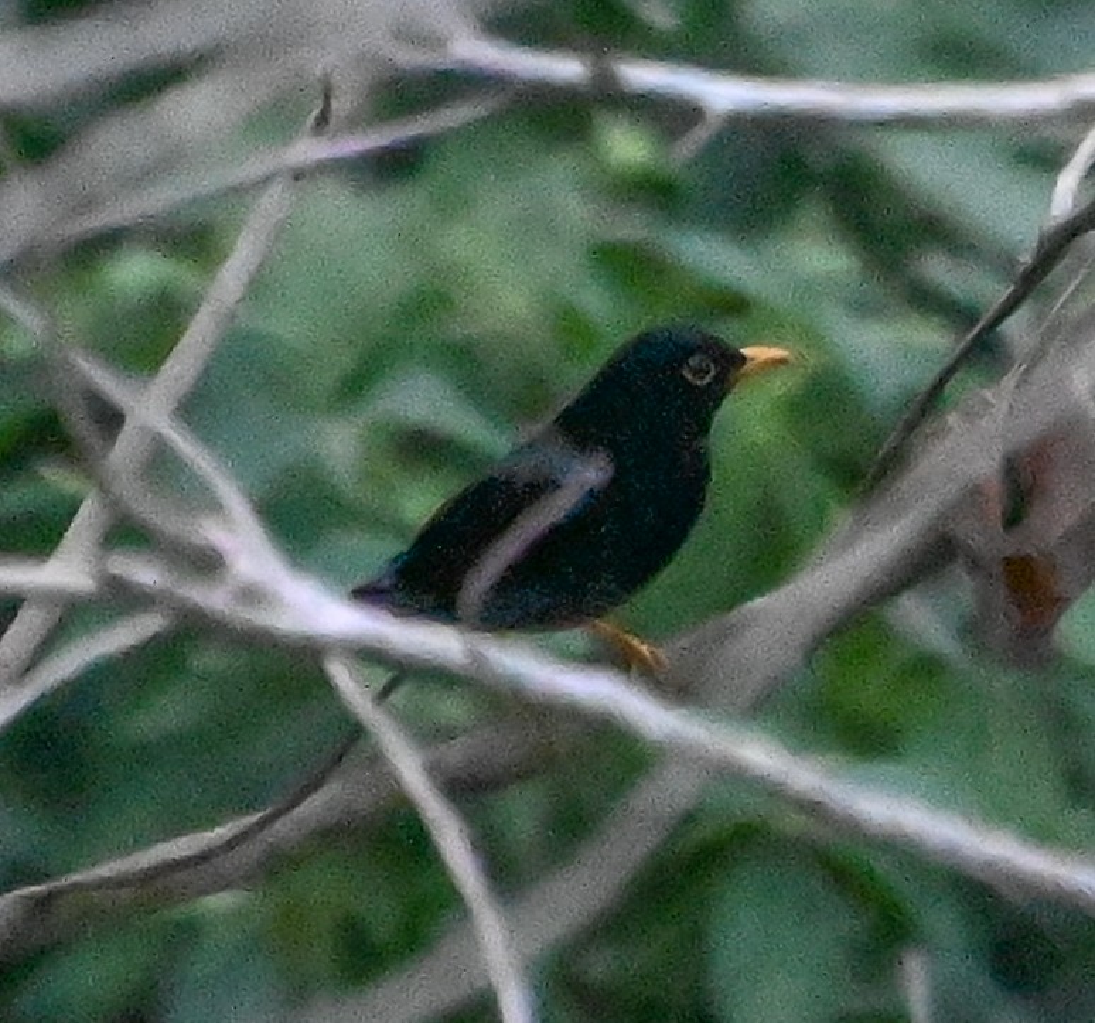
Input: need width of the black bird
(in centimeters) Return JSON.
Output: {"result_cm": 9.2}
